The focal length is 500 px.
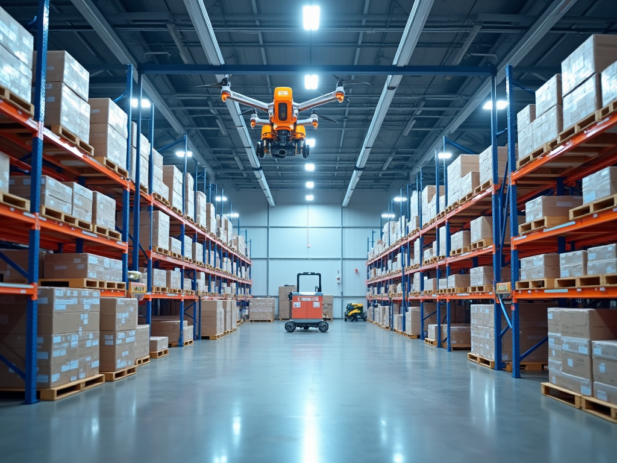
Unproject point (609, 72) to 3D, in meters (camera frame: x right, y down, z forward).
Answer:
(3.33, -1.76, 5.48)

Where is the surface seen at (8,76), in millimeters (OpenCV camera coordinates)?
(-3189, -1647, 5266)

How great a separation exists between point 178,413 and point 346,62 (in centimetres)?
1181

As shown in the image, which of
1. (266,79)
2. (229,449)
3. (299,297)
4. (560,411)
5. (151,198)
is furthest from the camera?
(299,297)

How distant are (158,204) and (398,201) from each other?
21.0m

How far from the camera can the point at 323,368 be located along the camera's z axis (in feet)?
27.8

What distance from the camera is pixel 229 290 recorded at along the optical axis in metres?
22.1

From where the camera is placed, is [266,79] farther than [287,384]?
Yes

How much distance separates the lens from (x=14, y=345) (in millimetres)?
5805

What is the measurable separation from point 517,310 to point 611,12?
7885 millimetres

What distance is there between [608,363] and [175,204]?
9.69m

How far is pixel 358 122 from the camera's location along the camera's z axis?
61.7 ft

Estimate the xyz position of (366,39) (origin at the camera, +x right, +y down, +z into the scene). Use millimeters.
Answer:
(1535, -5066, 13094)

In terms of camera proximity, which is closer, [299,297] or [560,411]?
[560,411]

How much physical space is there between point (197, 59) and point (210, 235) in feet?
18.5

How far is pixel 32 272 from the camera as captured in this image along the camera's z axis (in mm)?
5703

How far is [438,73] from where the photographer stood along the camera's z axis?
11453mm

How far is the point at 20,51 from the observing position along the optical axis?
557cm

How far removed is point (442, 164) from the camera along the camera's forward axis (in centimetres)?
2492

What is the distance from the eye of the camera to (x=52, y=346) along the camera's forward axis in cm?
576

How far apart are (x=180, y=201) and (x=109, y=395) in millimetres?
7131

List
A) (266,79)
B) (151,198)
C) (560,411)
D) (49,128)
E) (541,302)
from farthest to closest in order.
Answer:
1. (266,79)
2. (151,198)
3. (541,302)
4. (49,128)
5. (560,411)

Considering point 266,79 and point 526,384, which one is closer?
point 526,384
